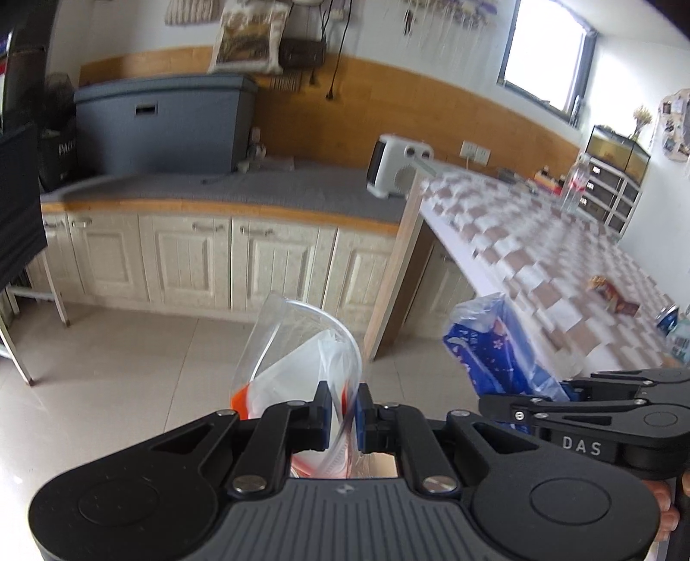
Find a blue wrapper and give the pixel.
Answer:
[671, 319]

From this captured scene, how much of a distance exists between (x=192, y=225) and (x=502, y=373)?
102.6cm

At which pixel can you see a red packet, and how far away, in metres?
[613,294], 0.316 metres

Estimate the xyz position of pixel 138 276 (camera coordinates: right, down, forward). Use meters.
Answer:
(-0.791, -0.147, 1.046)

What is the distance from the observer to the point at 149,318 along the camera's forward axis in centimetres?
114.1

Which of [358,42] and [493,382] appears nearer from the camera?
[493,382]

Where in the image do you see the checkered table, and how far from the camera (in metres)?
(539, 259), 0.385 metres

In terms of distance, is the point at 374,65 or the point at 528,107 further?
the point at 528,107

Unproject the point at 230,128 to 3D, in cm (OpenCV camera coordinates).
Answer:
(-39.8, -65.1, 93.8)

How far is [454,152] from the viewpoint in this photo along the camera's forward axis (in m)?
1.403

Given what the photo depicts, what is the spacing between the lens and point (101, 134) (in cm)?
82.3

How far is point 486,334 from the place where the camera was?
0.676 feet

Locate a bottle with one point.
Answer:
(576, 181)

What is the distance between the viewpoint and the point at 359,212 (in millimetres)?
992

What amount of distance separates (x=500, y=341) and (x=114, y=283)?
1.339m

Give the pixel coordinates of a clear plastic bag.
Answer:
(302, 345)

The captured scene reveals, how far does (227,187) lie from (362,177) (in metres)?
0.604

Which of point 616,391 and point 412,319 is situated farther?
point 412,319

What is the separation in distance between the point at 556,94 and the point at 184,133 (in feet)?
6.426

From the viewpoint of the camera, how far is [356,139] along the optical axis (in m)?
1.338

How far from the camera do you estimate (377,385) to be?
3.729 ft

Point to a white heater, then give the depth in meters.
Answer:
(397, 164), 1.058 meters

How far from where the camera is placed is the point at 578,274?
390 millimetres
